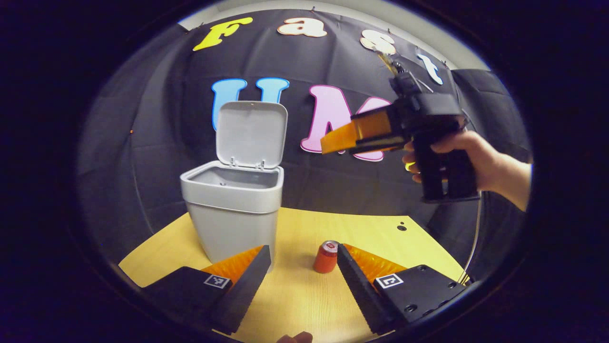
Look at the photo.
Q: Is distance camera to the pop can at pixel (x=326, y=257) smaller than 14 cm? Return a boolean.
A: false
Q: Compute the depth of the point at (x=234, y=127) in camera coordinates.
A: 36.7 cm
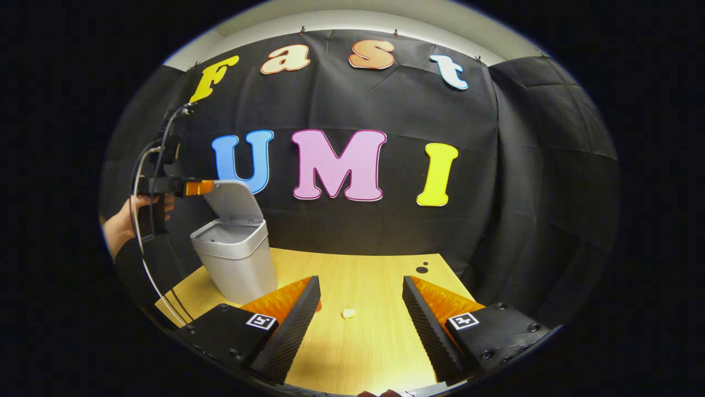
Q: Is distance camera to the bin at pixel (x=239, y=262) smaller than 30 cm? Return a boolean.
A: false
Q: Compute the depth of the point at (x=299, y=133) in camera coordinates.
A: 60.6 cm
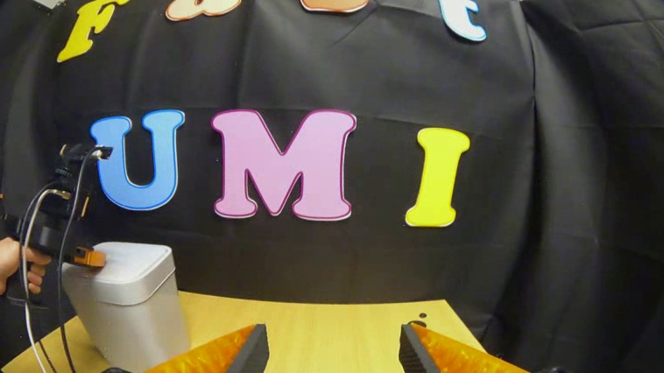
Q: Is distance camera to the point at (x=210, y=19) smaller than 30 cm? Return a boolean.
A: false
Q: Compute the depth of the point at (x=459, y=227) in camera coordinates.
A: 76.7 cm
